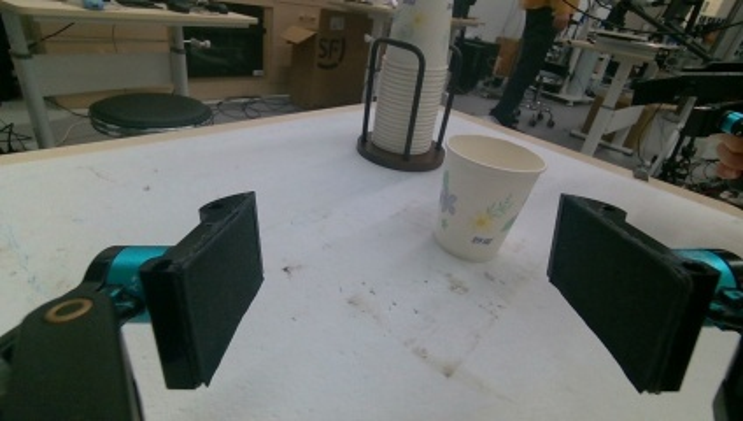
What gripper opening do I need for the paper cup located at (484, 209), in cm?
=> 5.9 cm.
The length of the paper cup located at (484, 209) is what, in cm?
=> 9.8 cm.
